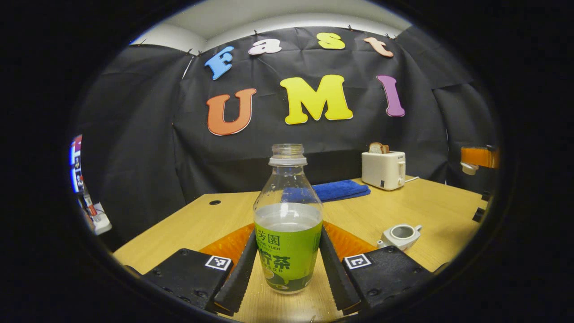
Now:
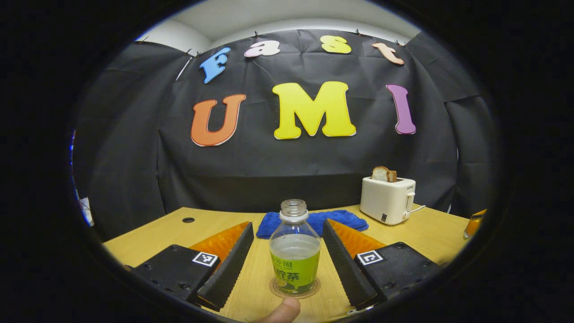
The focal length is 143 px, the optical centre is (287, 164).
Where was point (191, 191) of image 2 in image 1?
[211, 178]
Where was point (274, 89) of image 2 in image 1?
[281, 83]
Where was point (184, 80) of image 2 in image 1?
[191, 77]
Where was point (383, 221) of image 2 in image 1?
[382, 187]
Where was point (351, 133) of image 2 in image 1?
[349, 117]
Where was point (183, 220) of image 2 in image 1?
[210, 203]
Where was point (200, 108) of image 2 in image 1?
[214, 102]
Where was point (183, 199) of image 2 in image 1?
[203, 187]
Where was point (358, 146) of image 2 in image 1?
[355, 127]
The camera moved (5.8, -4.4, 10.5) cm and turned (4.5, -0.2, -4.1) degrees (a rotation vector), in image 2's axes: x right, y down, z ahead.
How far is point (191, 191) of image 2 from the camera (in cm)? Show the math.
Same point in image 1: (211, 178)
Lens distortion: too large to triangulate
Estimated depth: about 56.5 cm
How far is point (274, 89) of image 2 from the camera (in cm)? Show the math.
Same point in image 1: (281, 83)
Lens distortion: too large to triangulate
Estimated depth: about 53.0 cm
